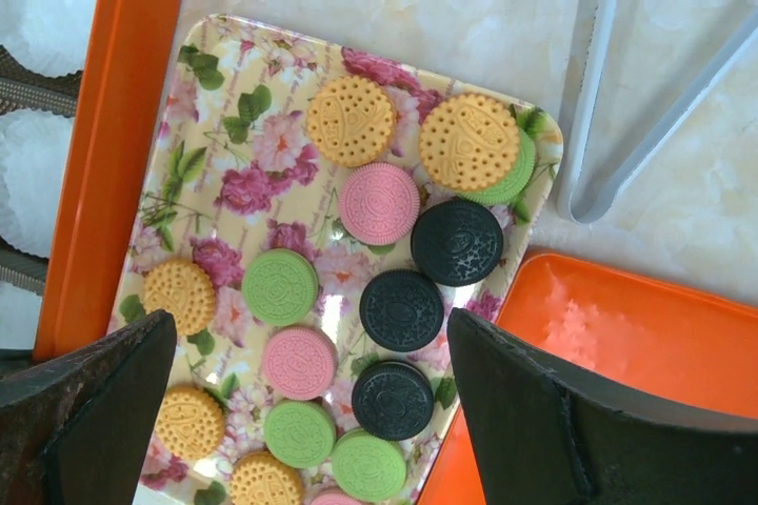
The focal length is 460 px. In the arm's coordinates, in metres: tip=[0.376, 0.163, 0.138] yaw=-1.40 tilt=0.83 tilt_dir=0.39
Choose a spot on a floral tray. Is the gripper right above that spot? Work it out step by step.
Floral tray: at (240, 186)
Spot straight below the gripper: (361, 279)
Error right in the picture: about -0.073 m
Error up in the picture: about 0.053 m
Picture right, in the arm's axes = (cos(yaw), sin(yaw)) = (cos(-1.40), sin(-1.40)) = (0.170, -0.985)
Picture up, in the arm's axes = (-sin(yaw), cos(yaw)) = (0.985, 0.170)
Move = error right * picture right + error up * picture up = -0.073 * (0.170, -0.985) + 0.053 * (0.985, 0.170) = (0.040, 0.081) m
Target = tip + move = (0.376, 0.163) + (0.040, 0.081) = (0.416, 0.244) m
Distance to move = sqrt(0.040^2 + 0.081^2) = 0.090 m
Lined up (within 0.02 m)? 0.090 >= 0.02, so no
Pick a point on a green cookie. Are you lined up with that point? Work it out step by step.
Green cookie: at (281, 276)
Spot straight below the gripper: (361, 279)
Error right in the picture: about -0.045 m
Error up in the picture: about 0.001 m
Picture right, in the arm's axes = (cos(yaw), sin(yaw)) = (cos(-1.40), sin(-1.40)) = (0.170, -0.985)
Picture up, in the arm's axes = (-sin(yaw), cos(yaw)) = (0.985, 0.170)
Move = error right * picture right + error up * picture up = -0.045 * (0.170, -0.985) + 0.001 * (0.985, 0.170) = (-0.007, 0.044) m
Target = tip + move = (0.376, 0.163) + (-0.007, 0.044) = (0.369, 0.207) m
Distance to move = sqrt((-0.007)^2 + 0.044^2) = 0.045 m
Lined up (within 0.02 m)? 0.045 >= 0.02, so no
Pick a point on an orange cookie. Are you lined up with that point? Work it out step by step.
Orange cookie: at (470, 130)
Spot straight below the gripper: (361, 279)
Error right in the picture: about 0.056 m
Error up in the picture: about 0.078 m
Picture right, in the arm's axes = (cos(yaw), sin(yaw)) = (cos(-1.40), sin(-1.40)) = (0.170, -0.985)
Picture up, in the arm's axes = (-sin(yaw), cos(yaw)) = (0.985, 0.170)
Move = error right * picture right + error up * picture up = 0.056 * (0.170, -0.985) + 0.078 * (0.985, 0.170) = (0.086, -0.042) m
Target = tip + move = (0.376, 0.163) + (0.086, -0.042) = (0.462, 0.121) m
Distance to move = sqrt(0.086^2 + (-0.042)^2) = 0.096 m
Lined up (within 0.02 m)? 0.096 >= 0.02, so no
